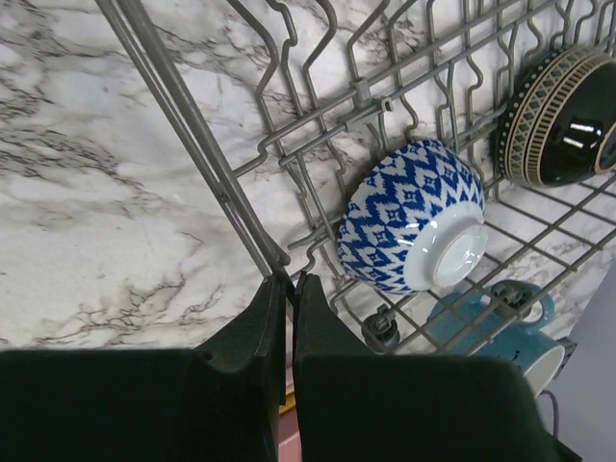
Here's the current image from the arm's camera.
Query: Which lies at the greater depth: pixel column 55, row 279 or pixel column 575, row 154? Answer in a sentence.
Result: As for pixel column 55, row 279 and pixel column 575, row 154, the farther away is pixel column 575, row 154.
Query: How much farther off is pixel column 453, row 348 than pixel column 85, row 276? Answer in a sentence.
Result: Relative to pixel column 85, row 276, pixel column 453, row 348 is further back by 14.3 centimeters.
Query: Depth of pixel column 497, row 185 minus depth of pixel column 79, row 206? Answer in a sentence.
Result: Relative to pixel column 79, row 206, pixel column 497, row 185 is further back by 16.4 centimeters.
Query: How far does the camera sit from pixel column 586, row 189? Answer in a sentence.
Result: From the viewpoint of this photo, pixel column 586, row 189 is 43.9 centimeters away.
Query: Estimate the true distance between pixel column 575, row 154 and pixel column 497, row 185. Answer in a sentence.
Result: The 3D distance between pixel column 575, row 154 and pixel column 497, row 185 comes to 7.6 centimeters.
